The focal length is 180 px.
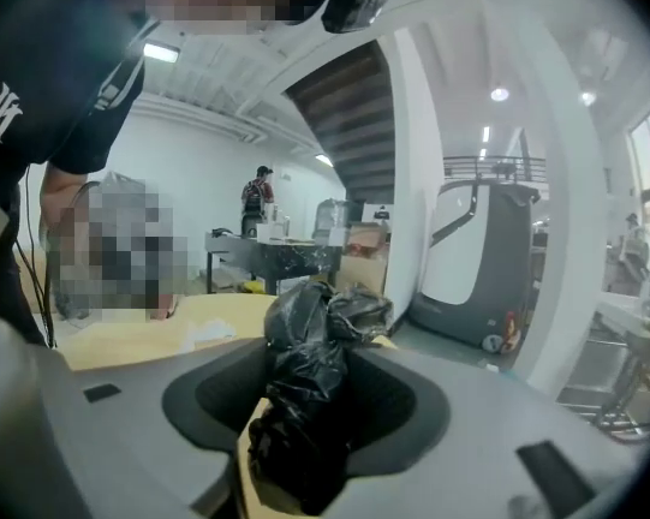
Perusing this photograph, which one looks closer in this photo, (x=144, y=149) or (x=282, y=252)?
(x=282, y=252)

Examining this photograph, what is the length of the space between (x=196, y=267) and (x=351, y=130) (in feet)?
10.034

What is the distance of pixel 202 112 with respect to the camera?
1.742m

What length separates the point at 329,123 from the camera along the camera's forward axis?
2.085 metres

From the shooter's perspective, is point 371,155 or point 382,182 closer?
point 371,155

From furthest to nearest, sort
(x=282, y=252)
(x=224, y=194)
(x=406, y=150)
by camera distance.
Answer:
1. (x=224, y=194)
2. (x=406, y=150)
3. (x=282, y=252)

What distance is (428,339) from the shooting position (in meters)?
1.068

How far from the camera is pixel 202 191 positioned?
2364mm

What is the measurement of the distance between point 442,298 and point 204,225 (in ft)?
10.240

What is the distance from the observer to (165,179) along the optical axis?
1885 millimetres

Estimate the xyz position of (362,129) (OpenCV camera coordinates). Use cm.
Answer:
(51.2, -164.4, 201.7)

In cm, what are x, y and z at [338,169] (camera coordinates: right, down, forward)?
(23.8, -145.0, 278.7)

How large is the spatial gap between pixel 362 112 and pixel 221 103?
212.0 cm

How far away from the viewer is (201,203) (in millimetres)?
2385

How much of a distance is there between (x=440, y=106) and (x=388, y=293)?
4595 mm

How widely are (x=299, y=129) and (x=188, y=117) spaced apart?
182.9 cm

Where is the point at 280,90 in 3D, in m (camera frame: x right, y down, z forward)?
(-0.474, -2.026, 1.651)

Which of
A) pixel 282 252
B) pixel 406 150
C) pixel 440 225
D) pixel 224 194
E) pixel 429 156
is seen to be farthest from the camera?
pixel 224 194

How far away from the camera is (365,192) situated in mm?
3024

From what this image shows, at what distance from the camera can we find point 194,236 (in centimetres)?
239.2

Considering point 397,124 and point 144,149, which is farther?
point 144,149

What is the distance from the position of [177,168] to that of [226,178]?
2.688 feet

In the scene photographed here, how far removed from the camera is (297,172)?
3.819 m
